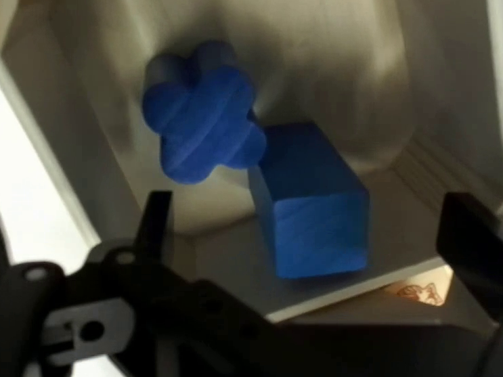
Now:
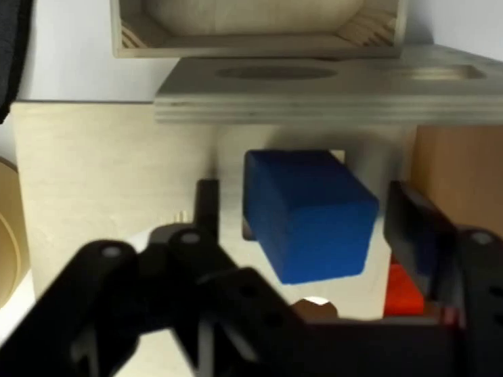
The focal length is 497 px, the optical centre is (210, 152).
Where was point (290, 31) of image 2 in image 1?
hidden
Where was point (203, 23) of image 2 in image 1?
[222, 210]
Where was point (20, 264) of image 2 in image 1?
out of view
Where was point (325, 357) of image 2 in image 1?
on the gripper
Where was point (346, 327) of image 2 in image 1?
on the gripper
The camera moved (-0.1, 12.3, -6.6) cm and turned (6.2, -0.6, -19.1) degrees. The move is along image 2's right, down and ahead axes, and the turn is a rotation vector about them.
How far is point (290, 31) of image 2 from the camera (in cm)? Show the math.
Same point in image 1: hidden, so can't triangulate
Estimated depth ~ 28.2 cm
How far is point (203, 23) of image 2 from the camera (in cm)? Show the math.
Same point in image 1: (222, 210)
Lens distortion: small
Corrected for the turn = (222, 210) rotated by (-6.2, 0.6, 19.1) degrees = (198, 266)
Shift in y = 266 - 23 = 243 px
Pixels from centre = 266 - 152 = 114 px
Depth = (focal length * move down - pixels from centre * move ahead) / shift = (497 * 12.3 - 114 * (-6.6)) / 243 = (6113.1 - (-752.4)) / 243 = 6865.5 / 243 = 28.3 cm
